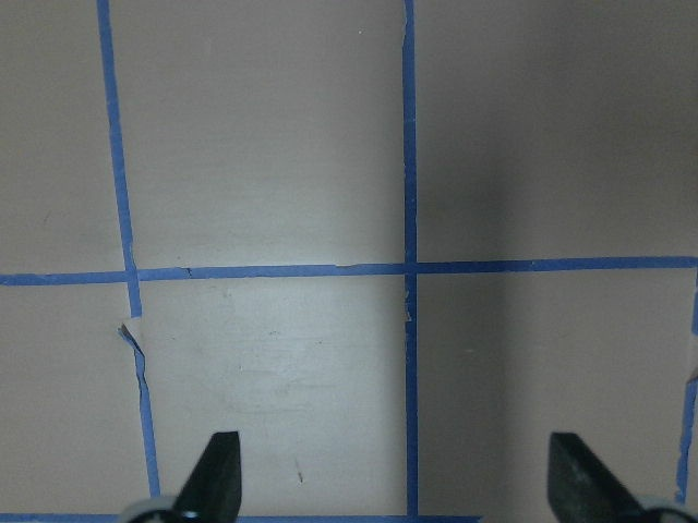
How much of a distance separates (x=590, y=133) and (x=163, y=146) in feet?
1.146

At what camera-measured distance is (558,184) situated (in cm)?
41.4

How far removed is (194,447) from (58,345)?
154 mm

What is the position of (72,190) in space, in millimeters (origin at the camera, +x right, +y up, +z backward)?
(-238, 63, -431)

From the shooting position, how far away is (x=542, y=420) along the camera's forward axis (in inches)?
17.73

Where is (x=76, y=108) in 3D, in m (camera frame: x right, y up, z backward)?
(-0.228, 0.129, -0.418)

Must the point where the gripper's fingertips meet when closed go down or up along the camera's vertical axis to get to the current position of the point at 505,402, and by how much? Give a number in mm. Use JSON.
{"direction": "down", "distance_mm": 66}

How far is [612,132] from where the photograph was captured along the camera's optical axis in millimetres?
405

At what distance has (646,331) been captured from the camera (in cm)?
43.2

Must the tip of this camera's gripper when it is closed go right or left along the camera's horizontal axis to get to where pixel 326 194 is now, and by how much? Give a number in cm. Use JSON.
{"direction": "left", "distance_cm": 3.4}

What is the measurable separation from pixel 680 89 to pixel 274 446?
1.493ft

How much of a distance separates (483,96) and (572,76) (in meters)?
0.070

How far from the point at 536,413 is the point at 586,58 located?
30.0 centimetres

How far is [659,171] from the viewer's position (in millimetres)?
409

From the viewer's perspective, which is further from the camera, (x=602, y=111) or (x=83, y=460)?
(x=83, y=460)

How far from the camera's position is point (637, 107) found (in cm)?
40.1

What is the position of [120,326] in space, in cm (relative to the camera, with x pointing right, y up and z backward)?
(-20.6, -5.6, -45.0)

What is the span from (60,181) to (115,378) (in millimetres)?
180

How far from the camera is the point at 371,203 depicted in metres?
0.422

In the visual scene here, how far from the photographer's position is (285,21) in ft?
1.311

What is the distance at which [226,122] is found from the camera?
41.5 cm

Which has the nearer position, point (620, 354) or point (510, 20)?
point (510, 20)

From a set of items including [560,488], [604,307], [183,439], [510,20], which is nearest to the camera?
[560,488]

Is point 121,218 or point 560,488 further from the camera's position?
point 121,218

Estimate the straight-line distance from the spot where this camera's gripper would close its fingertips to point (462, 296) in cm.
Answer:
28.7

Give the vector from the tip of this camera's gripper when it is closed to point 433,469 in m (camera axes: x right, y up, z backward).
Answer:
(0.062, -0.131, -0.303)

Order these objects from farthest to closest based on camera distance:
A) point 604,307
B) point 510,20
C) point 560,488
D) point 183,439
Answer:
point 183,439 > point 604,307 > point 510,20 > point 560,488
